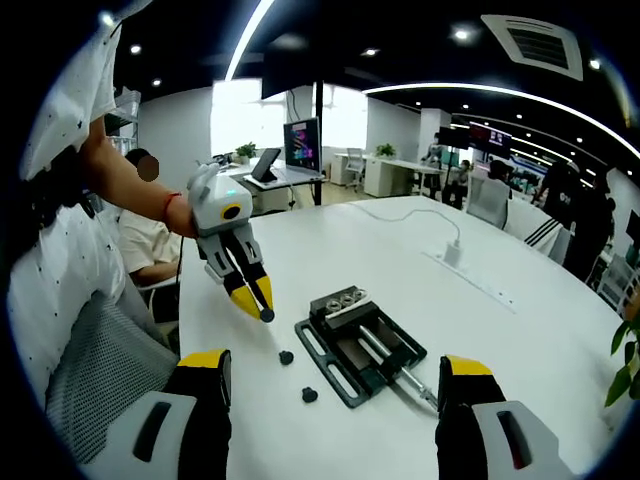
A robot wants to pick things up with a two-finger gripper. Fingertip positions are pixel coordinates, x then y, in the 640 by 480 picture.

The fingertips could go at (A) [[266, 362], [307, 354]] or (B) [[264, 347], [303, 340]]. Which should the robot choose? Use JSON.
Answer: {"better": "A", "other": "misses"}

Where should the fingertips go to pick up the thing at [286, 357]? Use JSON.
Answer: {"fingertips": [[272, 360], [302, 355]]}

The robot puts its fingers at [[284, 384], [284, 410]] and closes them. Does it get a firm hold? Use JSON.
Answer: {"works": false, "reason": "misses"}

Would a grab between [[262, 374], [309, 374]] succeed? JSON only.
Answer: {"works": false, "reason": "misses"}

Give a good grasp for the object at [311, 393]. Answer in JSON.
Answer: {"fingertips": [[293, 396], [327, 394]]}

